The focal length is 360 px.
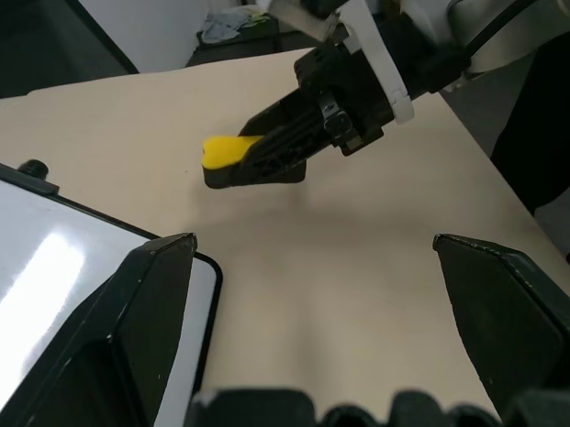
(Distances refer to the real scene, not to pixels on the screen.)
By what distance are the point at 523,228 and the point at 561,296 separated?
8.19 inches

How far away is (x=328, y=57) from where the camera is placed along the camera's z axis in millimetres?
185

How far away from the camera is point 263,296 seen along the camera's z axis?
0.22 meters

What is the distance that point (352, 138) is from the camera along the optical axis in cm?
19.9

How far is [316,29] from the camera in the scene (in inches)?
6.93

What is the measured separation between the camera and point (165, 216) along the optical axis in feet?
0.96

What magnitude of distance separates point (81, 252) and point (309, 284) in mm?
130

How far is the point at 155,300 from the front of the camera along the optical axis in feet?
0.24

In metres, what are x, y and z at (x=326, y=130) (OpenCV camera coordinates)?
(0.022, -0.044, 0.193)

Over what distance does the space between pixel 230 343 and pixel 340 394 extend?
0.06 m

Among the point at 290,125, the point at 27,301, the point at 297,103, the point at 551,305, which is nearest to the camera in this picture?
the point at 551,305

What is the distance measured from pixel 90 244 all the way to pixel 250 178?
0.319 feet

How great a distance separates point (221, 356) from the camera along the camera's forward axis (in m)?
0.20

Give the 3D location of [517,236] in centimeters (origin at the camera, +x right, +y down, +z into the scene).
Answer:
(15.3, 1.6, 23.6)

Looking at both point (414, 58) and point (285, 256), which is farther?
point (285, 256)

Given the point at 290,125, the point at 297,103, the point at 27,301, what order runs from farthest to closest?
the point at 297,103 > the point at 290,125 > the point at 27,301

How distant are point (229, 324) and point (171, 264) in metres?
0.14

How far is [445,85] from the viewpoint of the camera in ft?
0.62

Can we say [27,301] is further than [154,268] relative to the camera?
Yes

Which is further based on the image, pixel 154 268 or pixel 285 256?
pixel 285 256

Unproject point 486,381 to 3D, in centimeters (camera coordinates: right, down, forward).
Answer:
(4.4, 3.6, 7.7)

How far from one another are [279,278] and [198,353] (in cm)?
6.9

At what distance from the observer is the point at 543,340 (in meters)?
0.06
